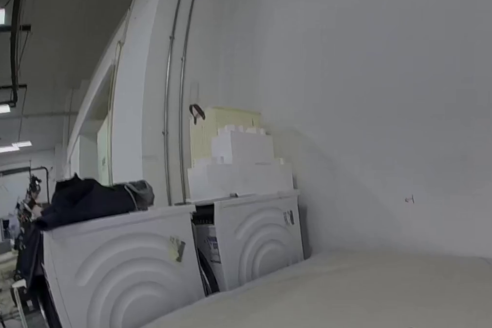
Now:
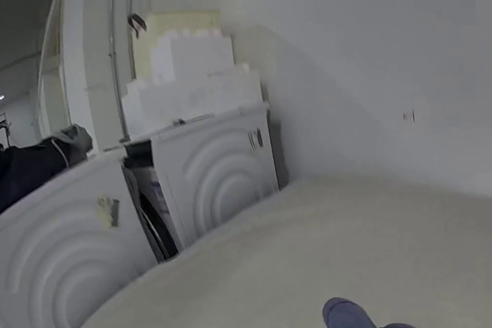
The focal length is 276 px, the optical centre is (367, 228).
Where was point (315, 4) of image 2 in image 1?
[335, 113]
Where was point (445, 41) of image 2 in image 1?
[433, 139]
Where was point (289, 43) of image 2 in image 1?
[315, 143]
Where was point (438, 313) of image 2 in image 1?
[435, 315]
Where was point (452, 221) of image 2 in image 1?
[445, 270]
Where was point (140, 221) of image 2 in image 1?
[197, 264]
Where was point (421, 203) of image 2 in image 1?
[422, 262]
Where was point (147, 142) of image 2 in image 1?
[211, 205]
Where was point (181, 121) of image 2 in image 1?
[235, 195]
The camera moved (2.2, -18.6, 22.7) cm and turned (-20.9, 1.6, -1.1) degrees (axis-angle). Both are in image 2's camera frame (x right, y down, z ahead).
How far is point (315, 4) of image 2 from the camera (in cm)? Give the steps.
In image 1: (335, 113)
Lens distortion: too large to triangulate
Depth by eye ≈ 87.1 cm
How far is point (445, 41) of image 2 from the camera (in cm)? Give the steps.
In image 1: (433, 139)
Lens distortion: too large to triangulate
Depth by eye ≈ 79.1 cm
